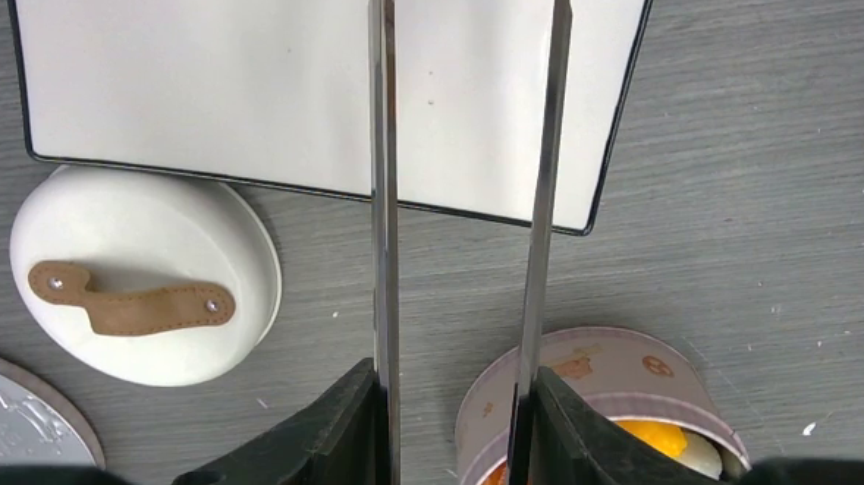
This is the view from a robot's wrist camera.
> Q: how far are the fingertips from the white plate at <210, 63>? [centimetres] A rough figure will do. Format: JSON
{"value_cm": 14}
